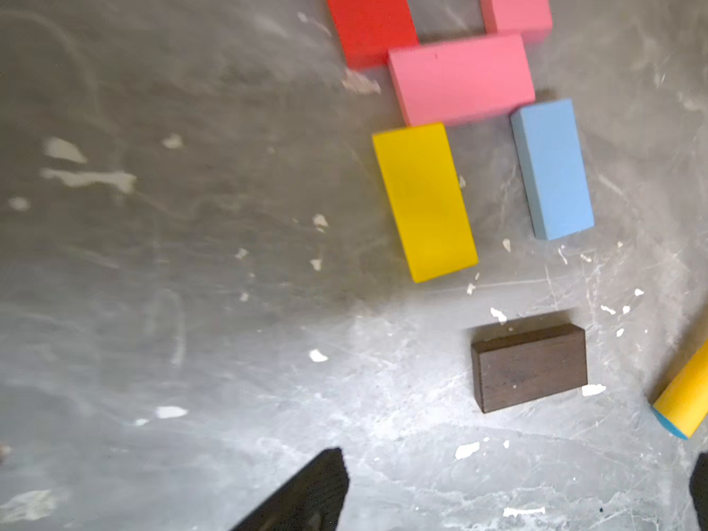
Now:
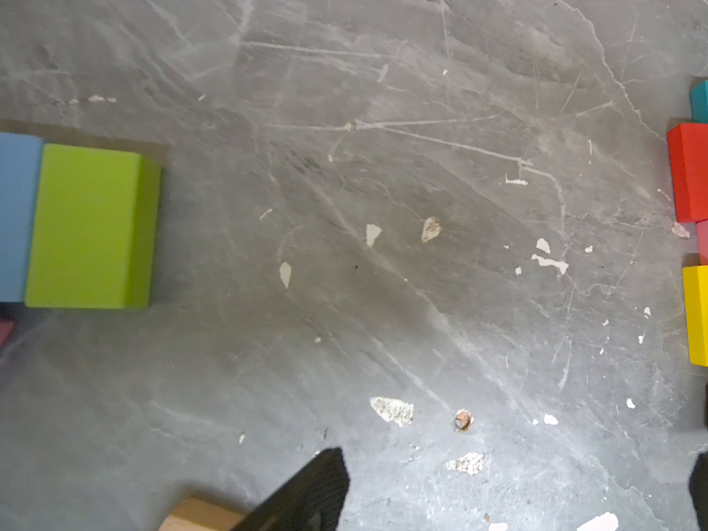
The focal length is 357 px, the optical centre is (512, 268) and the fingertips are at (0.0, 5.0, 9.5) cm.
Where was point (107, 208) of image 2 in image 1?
out of view
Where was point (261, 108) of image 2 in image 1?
out of view
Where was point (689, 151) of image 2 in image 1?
out of view
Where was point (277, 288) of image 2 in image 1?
out of view
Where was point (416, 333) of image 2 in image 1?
out of view
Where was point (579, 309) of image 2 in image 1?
[179, 243]
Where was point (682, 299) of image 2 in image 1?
[382, 192]
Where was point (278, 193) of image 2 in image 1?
out of view
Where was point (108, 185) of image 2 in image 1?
out of view
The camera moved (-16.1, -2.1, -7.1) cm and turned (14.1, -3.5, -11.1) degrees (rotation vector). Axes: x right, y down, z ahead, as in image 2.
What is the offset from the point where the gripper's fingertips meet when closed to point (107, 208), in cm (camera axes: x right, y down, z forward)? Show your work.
Same point in image 1: out of view, so can't triangulate
Depth by eye ≈ 14.2 cm
Right of the camera ≈ -16.2 cm
Down from the camera ≈ -2.2 cm
From the fingertips = (right, down, depth) − fingertips = (-16.2, -2.2, 14.2) − (0.0, 5.0, 9.5) = (-16.2, -7.2, 4.7) cm
Between the fingers? no
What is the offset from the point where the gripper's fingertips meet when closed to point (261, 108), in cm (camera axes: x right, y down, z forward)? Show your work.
Same point in image 1: out of view, so can't triangulate
Depth by eye ≈ 17.5 cm
Right of the camera ≈ -12.3 cm
Down from the camera ≈ -7.4 cm
From the fingertips = (right, down, depth) − fingertips = (-12.3, -7.4, 17.5) − (0.0, 5.0, 9.5) = (-12.3, -12.4, 8.0) cm
Between the fingers? no
